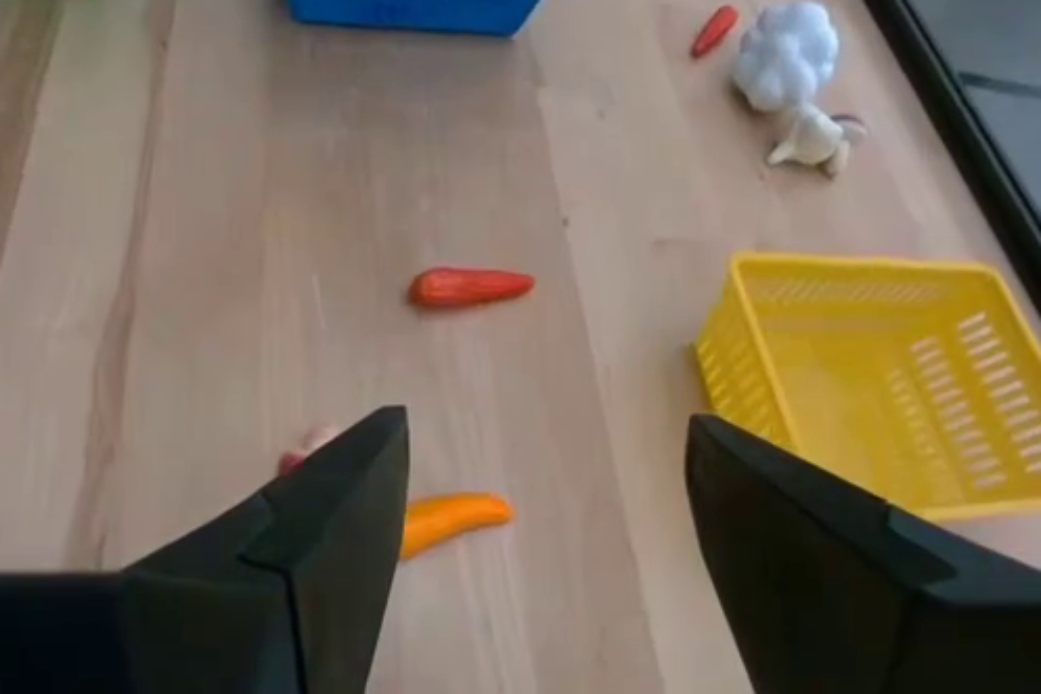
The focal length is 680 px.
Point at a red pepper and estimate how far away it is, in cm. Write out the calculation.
Position in the image: (472, 288)
Endpoints: (409, 288), (533, 288)
Size in pixels = 533 - 409 = 124 px
Actual size ≈ 5.6 cm
Distance from the camera = focal length · actual size / size in pixels = 680 · 5.6 / 124 = 30.7 cm
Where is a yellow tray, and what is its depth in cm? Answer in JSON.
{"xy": [897, 382], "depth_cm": 34.1}
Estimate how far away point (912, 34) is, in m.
0.490
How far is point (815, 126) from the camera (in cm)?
38.5
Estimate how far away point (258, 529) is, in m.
0.066
